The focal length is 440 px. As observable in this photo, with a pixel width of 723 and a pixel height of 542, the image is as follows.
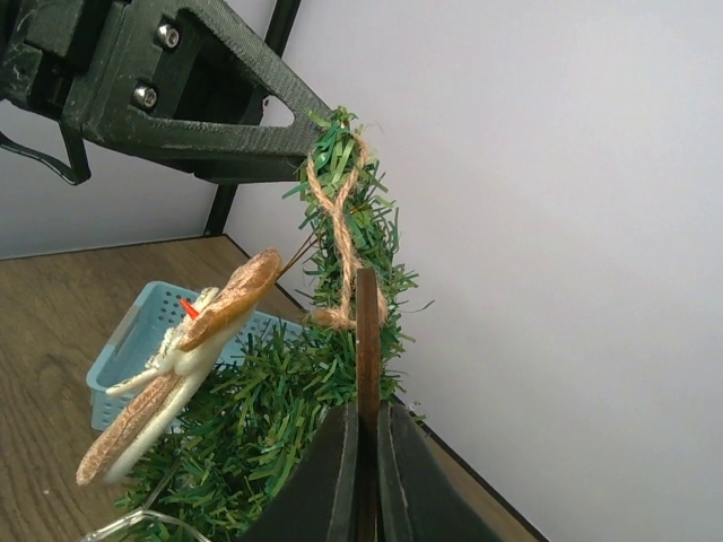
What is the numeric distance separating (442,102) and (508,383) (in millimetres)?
453

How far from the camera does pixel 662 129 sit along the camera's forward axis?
20.97 inches

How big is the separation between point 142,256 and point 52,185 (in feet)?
0.59

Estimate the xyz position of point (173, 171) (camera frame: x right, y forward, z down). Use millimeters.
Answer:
(-371, 875, -199)

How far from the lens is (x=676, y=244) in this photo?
21.31 inches

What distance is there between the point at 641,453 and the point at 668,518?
92mm

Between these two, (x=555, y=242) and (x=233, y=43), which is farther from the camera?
(x=555, y=242)

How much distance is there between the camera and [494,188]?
2.162 feet

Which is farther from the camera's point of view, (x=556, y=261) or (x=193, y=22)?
(x=556, y=261)

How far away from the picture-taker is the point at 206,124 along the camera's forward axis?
5.81 inches

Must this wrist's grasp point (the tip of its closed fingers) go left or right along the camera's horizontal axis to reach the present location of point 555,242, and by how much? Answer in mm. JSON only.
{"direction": "right", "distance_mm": 276}

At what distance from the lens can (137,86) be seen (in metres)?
0.14

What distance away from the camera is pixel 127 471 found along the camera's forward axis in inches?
6.72

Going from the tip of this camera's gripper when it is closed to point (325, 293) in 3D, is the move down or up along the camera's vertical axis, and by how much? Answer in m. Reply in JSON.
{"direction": "up", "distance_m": 0.026}

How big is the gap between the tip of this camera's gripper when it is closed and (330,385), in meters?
0.08

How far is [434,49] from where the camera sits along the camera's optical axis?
0.68m

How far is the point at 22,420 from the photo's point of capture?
0.48 metres

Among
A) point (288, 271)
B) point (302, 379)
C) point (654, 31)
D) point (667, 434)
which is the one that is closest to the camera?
point (302, 379)

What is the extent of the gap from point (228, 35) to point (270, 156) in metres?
0.04

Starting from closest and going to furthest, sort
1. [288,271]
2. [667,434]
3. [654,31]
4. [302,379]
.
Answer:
[302,379]
[654,31]
[667,434]
[288,271]

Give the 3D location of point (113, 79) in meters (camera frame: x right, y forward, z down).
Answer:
(-0.079, 0.140, -0.061)

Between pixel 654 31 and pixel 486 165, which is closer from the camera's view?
pixel 654 31

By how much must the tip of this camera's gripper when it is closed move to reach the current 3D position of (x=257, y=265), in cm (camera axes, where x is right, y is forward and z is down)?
(-3.8, 6.4, -3.6)

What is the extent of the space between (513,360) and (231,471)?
1.891 ft

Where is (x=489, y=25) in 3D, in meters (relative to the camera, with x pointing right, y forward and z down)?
(0.187, 0.628, -0.353)

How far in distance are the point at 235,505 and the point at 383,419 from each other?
134 millimetres

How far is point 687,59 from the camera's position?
1.673 ft
